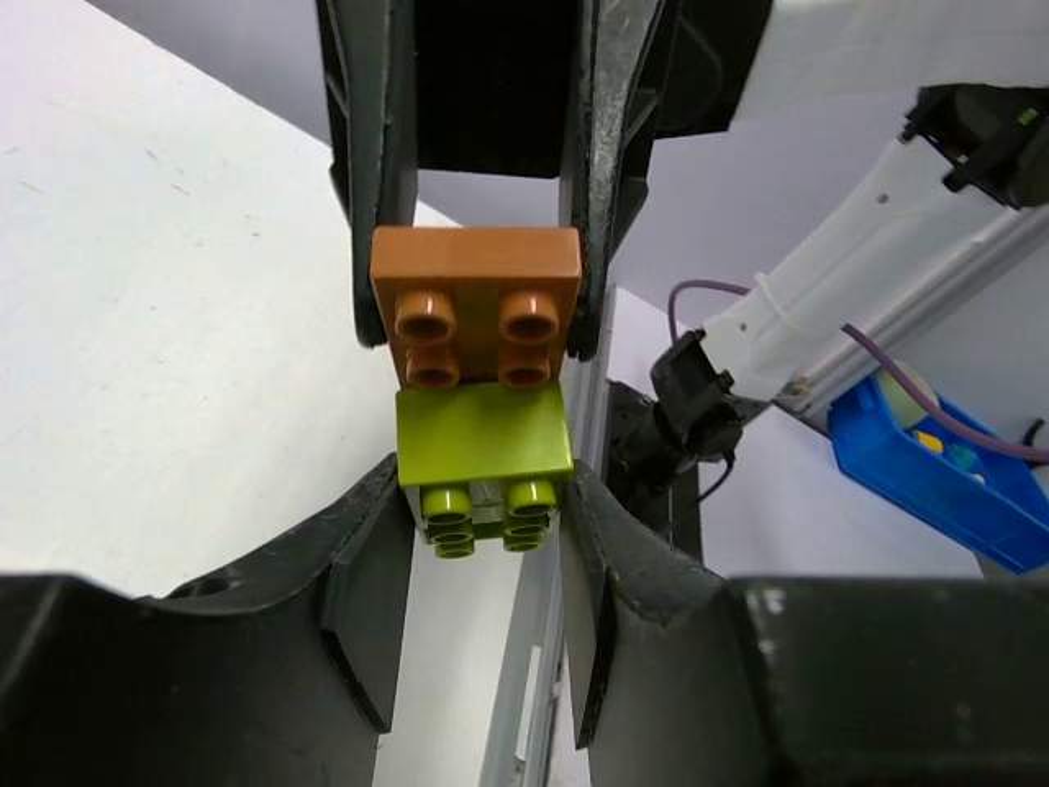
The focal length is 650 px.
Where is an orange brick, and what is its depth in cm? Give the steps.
Location: (476, 299)
Opposite edges: (380, 307), (572, 308)
Size in pixels = √((572 − 380)² + (308 − 307)²) = 192 px
Actual size ≈ 3.1 cm
Depth = focal length × actual size ÷ size in pixels = 650 × 3.1 ÷ 192 = 10.5 cm
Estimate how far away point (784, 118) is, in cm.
65.5
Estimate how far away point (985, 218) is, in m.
0.366
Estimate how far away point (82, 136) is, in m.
0.513
